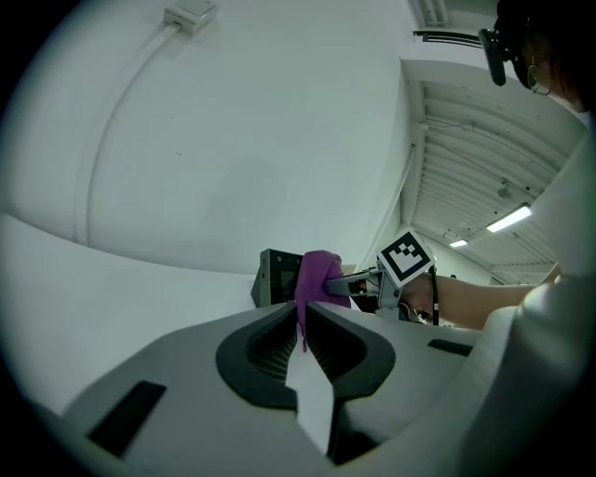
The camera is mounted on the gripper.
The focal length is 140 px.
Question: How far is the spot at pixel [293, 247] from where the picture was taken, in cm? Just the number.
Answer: 58.2

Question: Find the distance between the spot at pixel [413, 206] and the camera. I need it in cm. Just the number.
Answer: 300.2

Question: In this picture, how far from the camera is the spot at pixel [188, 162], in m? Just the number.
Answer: 0.225

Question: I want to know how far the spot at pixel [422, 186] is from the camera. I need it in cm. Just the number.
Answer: 234.1

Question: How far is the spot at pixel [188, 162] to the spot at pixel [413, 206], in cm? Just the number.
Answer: 429.2

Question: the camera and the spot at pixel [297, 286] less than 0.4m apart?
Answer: yes

